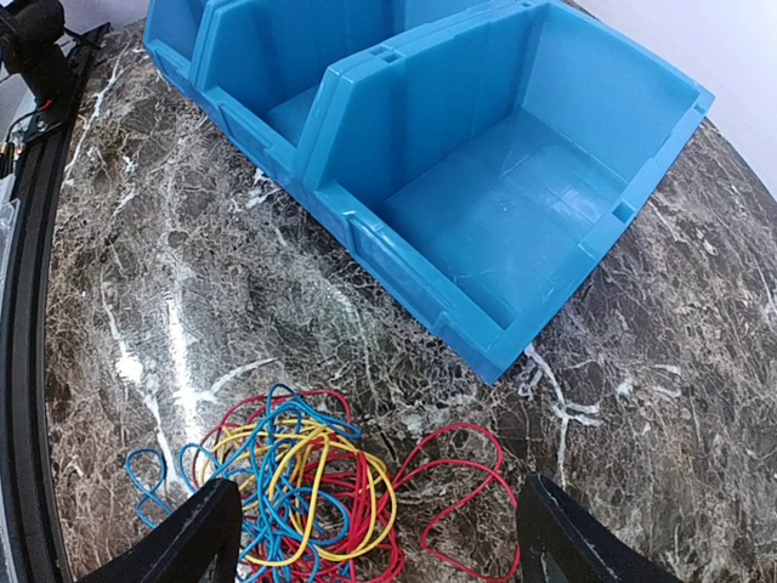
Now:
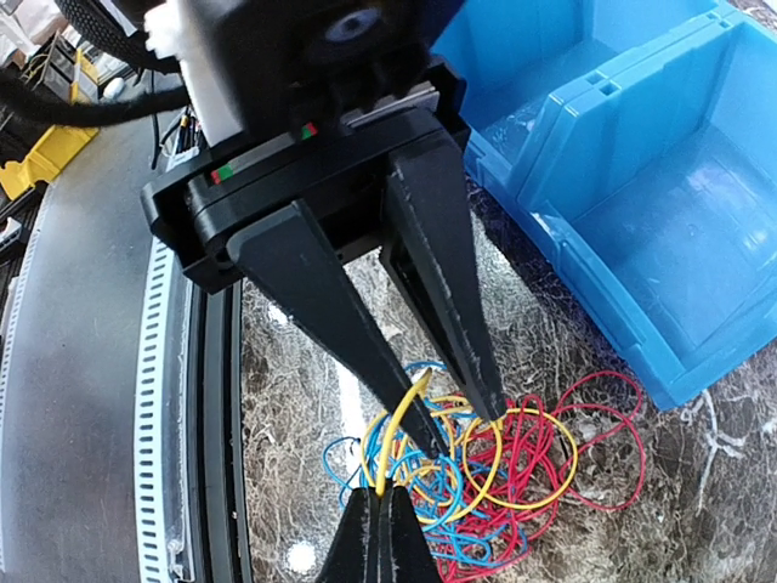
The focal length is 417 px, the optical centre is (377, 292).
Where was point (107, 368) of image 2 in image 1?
out of view
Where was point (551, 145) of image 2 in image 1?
[331, 117]
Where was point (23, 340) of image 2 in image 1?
out of view
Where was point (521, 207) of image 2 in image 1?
[307, 190]
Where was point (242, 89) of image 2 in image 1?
moved
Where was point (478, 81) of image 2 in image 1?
[284, 82]
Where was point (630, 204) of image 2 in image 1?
[435, 187]
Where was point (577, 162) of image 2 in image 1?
[363, 136]
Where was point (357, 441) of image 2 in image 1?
[163, 463]
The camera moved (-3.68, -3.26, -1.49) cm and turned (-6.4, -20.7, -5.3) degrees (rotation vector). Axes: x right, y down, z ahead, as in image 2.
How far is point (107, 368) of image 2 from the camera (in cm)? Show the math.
In image 1: out of view, so can't triangulate
Depth by eye ≈ 36.5 cm
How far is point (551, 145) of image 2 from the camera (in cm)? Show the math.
In image 1: (331, 117)
Lens distortion: too large to triangulate
Depth by eye ≈ 20.0 cm
